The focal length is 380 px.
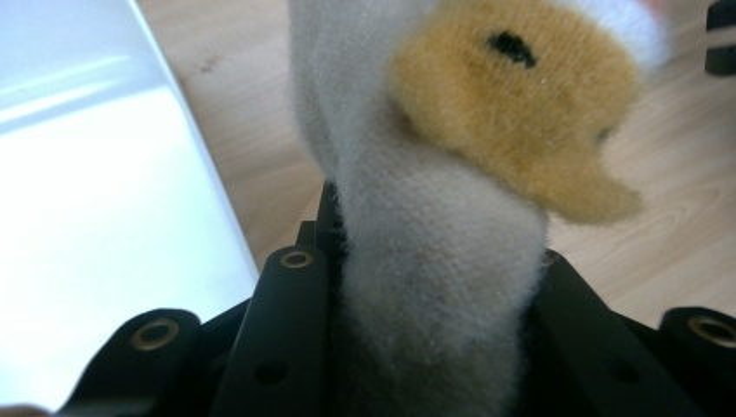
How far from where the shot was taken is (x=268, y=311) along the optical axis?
6.4cm

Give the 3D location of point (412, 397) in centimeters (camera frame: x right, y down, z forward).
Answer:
(0.8, 3.4, 6.7)

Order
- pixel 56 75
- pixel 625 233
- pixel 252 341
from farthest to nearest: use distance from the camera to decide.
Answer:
pixel 625 233
pixel 56 75
pixel 252 341

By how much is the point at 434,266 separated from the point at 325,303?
0.067ft

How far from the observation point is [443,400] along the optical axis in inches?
2.58

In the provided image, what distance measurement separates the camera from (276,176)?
0.251m

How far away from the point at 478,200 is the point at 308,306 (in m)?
0.035

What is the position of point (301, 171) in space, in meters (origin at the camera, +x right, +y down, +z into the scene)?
(-0.045, -0.025, 0.254)

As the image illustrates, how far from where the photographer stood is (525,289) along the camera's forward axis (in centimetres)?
6.8

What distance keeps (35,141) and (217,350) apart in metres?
0.242

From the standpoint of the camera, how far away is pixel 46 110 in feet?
0.744

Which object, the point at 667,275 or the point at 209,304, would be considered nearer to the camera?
the point at 209,304

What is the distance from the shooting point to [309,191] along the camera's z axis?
25.4cm

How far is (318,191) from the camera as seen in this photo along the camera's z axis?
25.5 cm

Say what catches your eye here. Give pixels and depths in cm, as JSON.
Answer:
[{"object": "bin", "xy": [96, 209], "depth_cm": 23.0}, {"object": "toy", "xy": [450, 200], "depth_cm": 6.3}]

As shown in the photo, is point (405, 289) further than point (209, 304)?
No

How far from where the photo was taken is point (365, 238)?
0.234 ft

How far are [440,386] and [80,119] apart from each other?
0.266 m
